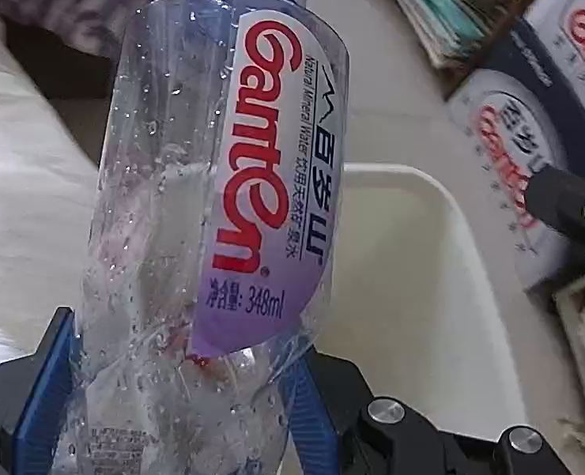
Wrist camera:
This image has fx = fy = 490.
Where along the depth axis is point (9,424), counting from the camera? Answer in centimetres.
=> 7 centimetres
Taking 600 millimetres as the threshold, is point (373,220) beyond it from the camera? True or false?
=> false
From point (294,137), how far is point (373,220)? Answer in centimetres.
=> 26 centimetres
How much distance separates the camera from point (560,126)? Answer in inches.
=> 25 inches
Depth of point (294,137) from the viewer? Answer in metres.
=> 0.08 metres
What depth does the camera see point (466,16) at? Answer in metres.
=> 0.77 metres
